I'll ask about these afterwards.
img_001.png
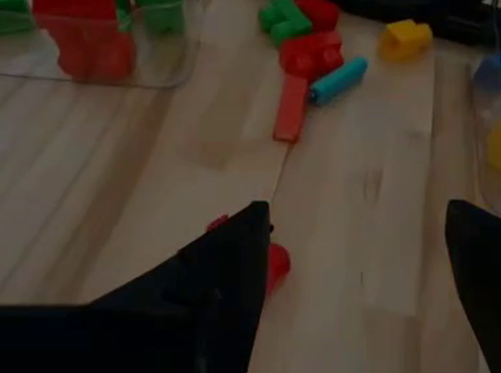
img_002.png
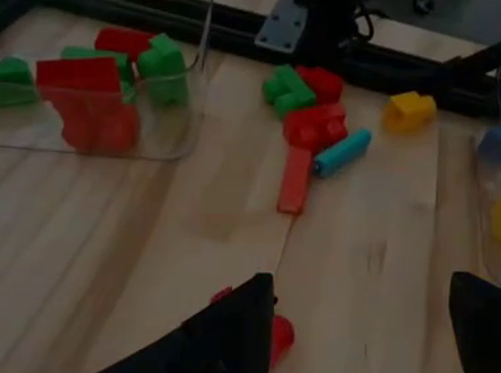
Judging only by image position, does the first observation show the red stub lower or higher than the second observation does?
Higher.
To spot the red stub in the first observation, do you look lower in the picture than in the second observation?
No.
